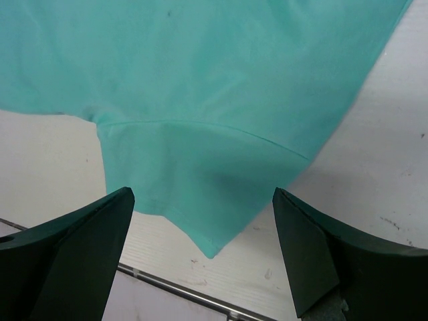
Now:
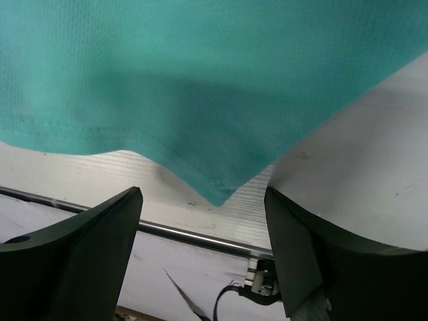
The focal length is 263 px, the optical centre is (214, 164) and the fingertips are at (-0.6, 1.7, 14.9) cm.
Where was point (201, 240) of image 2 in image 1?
[195, 297]
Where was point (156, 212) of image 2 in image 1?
[166, 269]
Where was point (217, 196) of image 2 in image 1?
[210, 248]
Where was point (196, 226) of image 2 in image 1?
[193, 282]
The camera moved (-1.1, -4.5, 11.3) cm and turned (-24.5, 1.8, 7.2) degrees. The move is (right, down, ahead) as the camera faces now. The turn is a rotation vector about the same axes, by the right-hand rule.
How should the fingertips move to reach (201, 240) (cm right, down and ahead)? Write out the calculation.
Match in image 1: (195, 297)
Lens distortion: small
With the camera's turn undone = (195, 297) rotated by (24.5, -1.8, -7.2) degrees = (197, 177)
Shift in y = 177 - 240 = -63 px
Pixels from centre = 177 - 164 = 13 px
Depth = (focal length · move down - pixels from centre · move ahead) / shift = (263 · (-4.5) - 13 · 11.3) / (-63) = (-1183.5 - 146.9) / (-63) = -1330.4 / (-63) = 21.1 cm
Right of the camera = (x - centre x) · depth / focal length = (201 - 214) · 21.1 / 263 = -1.0 cm
Down from the camera = (y - centre y) · depth / focal length = (240 - 164) · 21.1 / 263 = 6.1 cm
From the fingertips = (right, down, depth) - fingertips = (-1.0, 6.1, 21.1) - (-0.6, 1.7, 14.9) = (-0.4, 4.4, 6.2) cm
Would closing now pinch that exact spot? no
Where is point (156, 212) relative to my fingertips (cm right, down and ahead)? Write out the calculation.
Match in image 1: (166, 269)
Lens distortion: small
With the camera's turn undone = (166, 269) rotated by (24.5, -1.8, -7.2) degrees = (167, 157)
Shift in y = 157 - 212 = -55 px
Pixels from centre = 157 - 164 = -7 px
Depth = (focal length · move down - pixels from centre · move ahead) / shift = (263 · (-4.5) - (-7) · 11.3) / (-55) = (-1183.5 - (-79.1)) / (-55) = -1104.4 / (-55) = 20.1 cm
Right of the camera = (x - centre x) · depth / focal length = (156 - 214) · 20.1 / 263 = -4.4 cm
Down from the camera = (y - centre y) · depth / focal length = (212 - 164) · 20.1 / 263 = 3.7 cm
From the fingertips = (right, down, depth) - fingertips = (-4.4, 3.7, 20.1) - (-0.6, 1.7, 14.9) = (-3.8, 2.0, 5.2) cm
Would closing now pinch that exact spot? no
